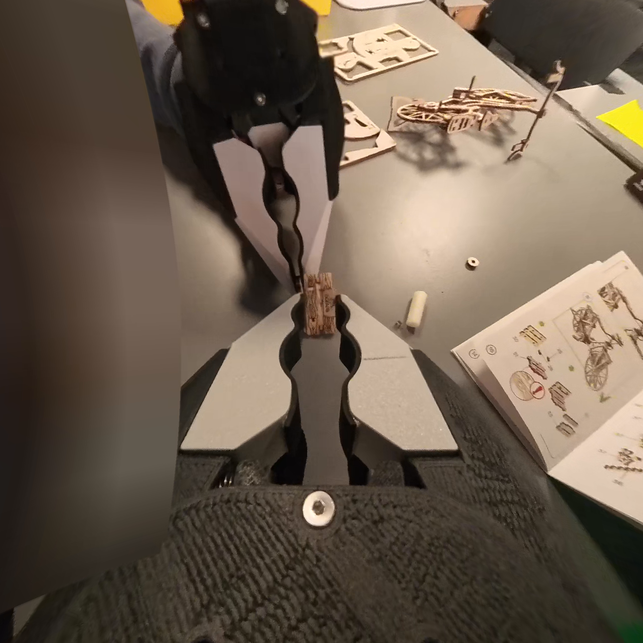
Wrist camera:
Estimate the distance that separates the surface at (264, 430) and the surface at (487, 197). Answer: ~30.3 cm
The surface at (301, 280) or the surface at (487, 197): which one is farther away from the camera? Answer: The surface at (487, 197)
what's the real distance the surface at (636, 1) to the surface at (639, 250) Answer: ~446.9 cm
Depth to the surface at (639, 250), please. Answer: ~24.8 cm
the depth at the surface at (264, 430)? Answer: ~6.8 cm
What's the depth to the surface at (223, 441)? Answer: ~6.6 cm
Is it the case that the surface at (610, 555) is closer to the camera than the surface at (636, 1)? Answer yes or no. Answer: Yes
